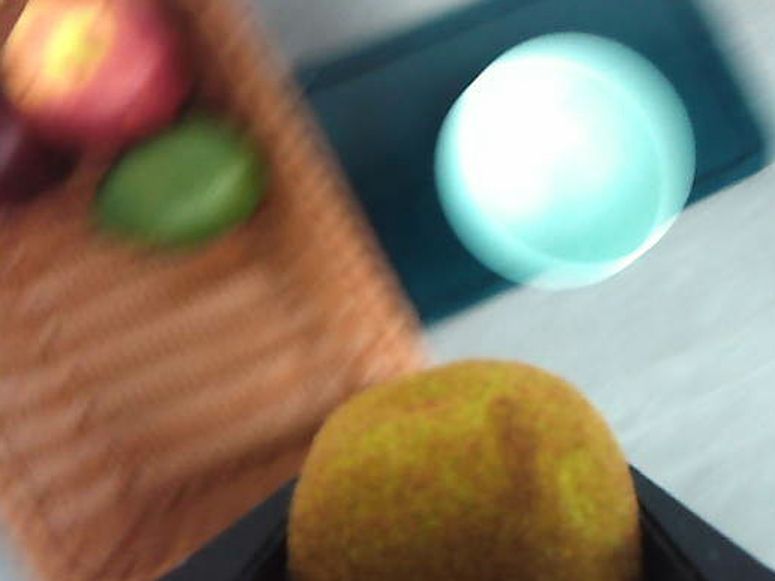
I'd like the real length of the green fruit at (186, 184), please. I need it in millimeters.
around 79 millimeters
If I'm looking through this camera, how far away is the wicker basket in millimeters?
around 355 millimeters
Could you estimate how far the green fruit at (186, 184) is from the camera in millimeters?
around 314 millimeters
